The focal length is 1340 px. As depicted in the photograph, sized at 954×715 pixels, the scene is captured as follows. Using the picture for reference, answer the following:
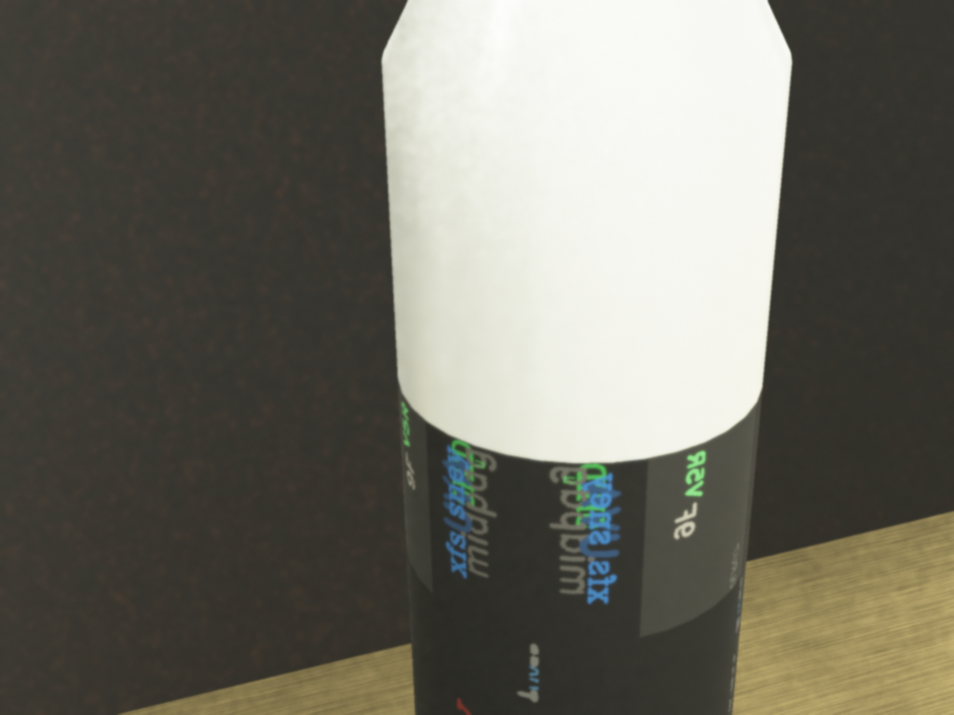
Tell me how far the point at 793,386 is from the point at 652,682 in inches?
25.42

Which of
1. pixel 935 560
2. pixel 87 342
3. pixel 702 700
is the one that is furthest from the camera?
pixel 87 342

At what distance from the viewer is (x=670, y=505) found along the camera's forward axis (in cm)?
29.8

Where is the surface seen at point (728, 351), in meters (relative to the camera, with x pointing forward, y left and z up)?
(0.289, -0.054, 0.001)

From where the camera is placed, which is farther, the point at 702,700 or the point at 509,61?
the point at 702,700

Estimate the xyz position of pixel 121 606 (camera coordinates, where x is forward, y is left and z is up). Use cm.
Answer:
(83.0, 21.9, -15.4)

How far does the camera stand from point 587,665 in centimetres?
31.4

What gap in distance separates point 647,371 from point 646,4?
75 mm

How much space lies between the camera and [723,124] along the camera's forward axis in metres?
0.262

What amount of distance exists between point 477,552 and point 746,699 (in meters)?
0.178

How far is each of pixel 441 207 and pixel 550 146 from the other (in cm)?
3.0

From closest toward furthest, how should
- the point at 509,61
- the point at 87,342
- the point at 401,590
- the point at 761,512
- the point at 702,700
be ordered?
the point at 509,61
the point at 702,700
the point at 87,342
the point at 401,590
the point at 761,512

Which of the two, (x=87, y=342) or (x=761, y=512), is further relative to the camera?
(x=761, y=512)

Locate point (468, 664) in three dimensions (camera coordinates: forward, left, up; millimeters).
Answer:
(327, 2, -75)

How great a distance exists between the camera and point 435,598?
0.328m

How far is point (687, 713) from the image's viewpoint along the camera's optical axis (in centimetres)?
33.2

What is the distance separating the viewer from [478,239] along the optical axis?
0.272m

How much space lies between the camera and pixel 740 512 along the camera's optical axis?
0.320 meters

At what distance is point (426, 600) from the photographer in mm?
334

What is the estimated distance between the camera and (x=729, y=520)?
31.5 cm

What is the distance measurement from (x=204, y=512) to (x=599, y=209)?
1.978 feet

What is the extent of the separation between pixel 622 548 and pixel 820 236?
63.3 cm

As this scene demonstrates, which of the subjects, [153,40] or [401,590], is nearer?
[153,40]
